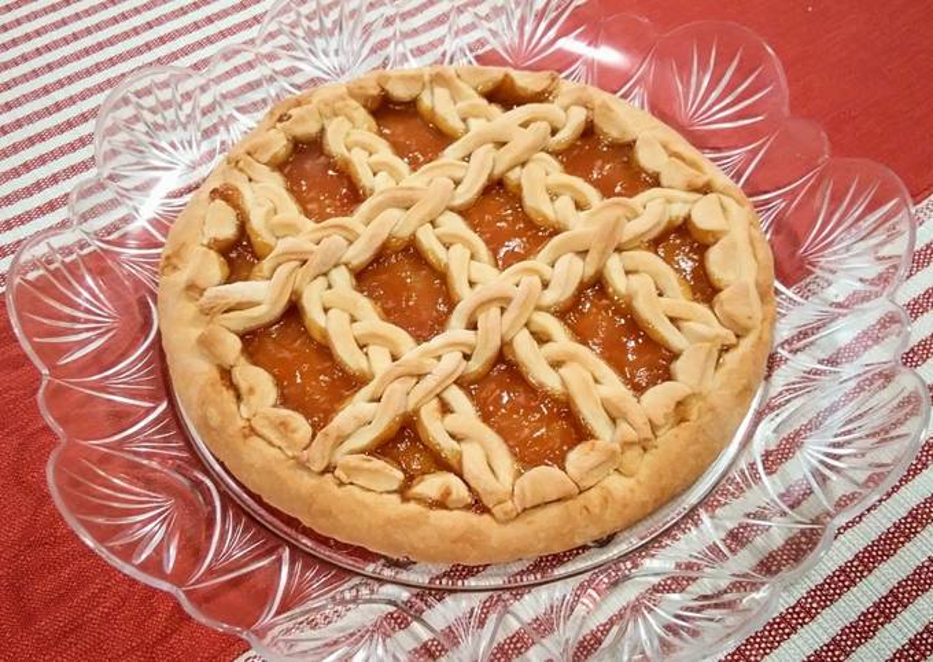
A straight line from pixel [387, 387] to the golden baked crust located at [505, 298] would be 64 mm long.
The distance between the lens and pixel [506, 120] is 691 mm.
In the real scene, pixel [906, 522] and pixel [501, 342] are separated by 200 mm, point to point.
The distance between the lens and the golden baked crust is 636 mm.
